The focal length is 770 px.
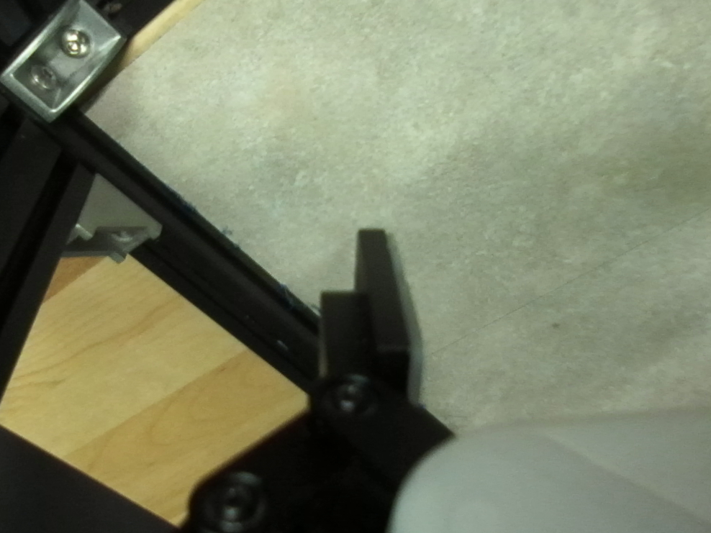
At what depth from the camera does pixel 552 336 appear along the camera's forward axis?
32.2 cm

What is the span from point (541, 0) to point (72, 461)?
0.289 meters

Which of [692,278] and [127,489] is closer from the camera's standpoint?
[692,278]

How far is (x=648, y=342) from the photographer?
1.075ft

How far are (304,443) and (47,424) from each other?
27.5cm

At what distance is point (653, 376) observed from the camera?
34.1 cm

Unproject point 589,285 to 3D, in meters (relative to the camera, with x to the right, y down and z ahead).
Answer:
(0.089, 0.007, 0.304)

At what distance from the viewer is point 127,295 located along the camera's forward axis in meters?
0.296

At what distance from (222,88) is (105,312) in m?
0.113

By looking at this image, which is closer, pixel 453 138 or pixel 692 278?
pixel 453 138

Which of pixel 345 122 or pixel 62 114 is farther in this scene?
pixel 345 122

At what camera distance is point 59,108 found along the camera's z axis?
22.1 centimetres

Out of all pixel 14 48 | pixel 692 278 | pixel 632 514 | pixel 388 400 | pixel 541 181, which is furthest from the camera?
pixel 692 278

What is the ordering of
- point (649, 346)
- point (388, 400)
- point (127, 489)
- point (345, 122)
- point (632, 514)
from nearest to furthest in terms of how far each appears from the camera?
1. point (632, 514)
2. point (388, 400)
3. point (345, 122)
4. point (649, 346)
5. point (127, 489)

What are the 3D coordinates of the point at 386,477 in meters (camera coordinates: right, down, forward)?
(0.004, 0.025, 0.095)

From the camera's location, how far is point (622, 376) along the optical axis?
0.340m

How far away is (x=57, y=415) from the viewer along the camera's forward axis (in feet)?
1.114

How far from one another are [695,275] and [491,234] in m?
0.083

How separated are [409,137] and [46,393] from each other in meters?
0.197

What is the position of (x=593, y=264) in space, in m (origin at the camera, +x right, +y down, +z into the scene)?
(0.088, -0.001, 0.297)

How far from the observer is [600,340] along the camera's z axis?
0.325m

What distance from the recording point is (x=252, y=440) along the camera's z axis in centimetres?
35.9

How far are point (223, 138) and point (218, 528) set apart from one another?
176 millimetres
